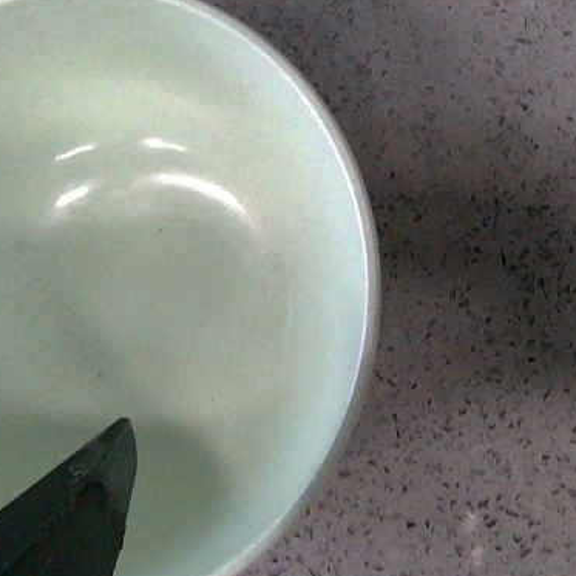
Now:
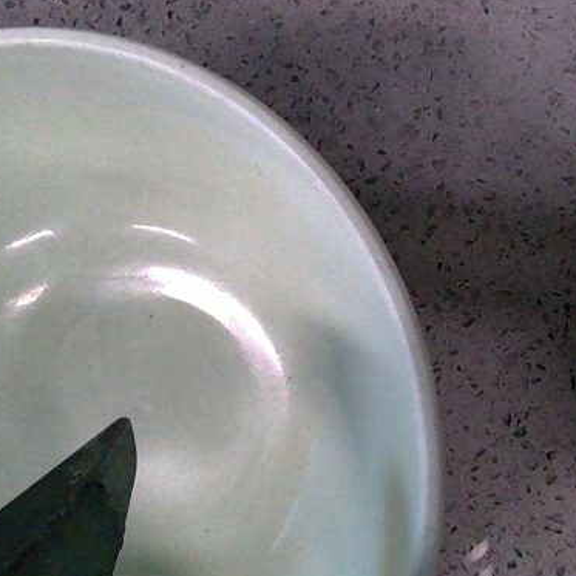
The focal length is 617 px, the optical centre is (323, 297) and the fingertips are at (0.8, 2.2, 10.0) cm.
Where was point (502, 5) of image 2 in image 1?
out of view
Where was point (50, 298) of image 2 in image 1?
[80, 209]
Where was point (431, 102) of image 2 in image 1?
[380, 46]
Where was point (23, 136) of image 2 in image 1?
[61, 70]
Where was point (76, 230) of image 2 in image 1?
[101, 148]
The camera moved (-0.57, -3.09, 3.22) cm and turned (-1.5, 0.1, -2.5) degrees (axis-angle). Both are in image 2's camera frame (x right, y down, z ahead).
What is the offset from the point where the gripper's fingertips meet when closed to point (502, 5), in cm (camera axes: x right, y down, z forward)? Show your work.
Same point in image 1: out of view, so can't triangulate
Estimated depth: about 13.9 cm
Right of the camera = (x - centre x) * depth / focal length = (502 - 323) * 13.9 / 617 = 4.0 cm
Down from the camera = (y - centre y) * depth / focal length = (5 - 297) * 13.9 / 617 = -6.6 cm
Offset = (right, down, depth) - fingertips = (4.0, -6.6, 13.9) - (0.8, 2.2, 10.0) = (3.2, -8.8, 3.9) cm
Between the fingers? no
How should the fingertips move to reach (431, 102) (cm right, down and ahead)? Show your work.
Same point in image 1: (380, 46)
Lens distortion: small
With the camera's turn undone = (380, 46) rotated by (1.5, -0.1, 2.5) degrees = (391, 30)
Shift in y = 30 - 102 = -72 px
Pixels from centre = 30 - 297 = -267 px
Depth = (focal length * move down - pixels from centre * move ahead) / shift = (617 * (-3.09) - (-267) * 3.22) / (-72) = (-1906.53 - (-859.74)) / (-72) = -1046.79 / (-72) = 14.5 cm
Right of the camera = (x - centre x) * depth / focal length = (431 - 323) * 14.5 / 617 = 2.5 cm
Down from the camera = (y - centre y) * depth / focal length = (102 - 297) * 14.5 / 617 = -4.6 cm
Offset = (right, down, depth) - fingertips = (2.5, -4.6, 14.5) - (0.8, 2.2, 10.0) = (1.7, -6.8, 4.5) cm
Between the fingers? no
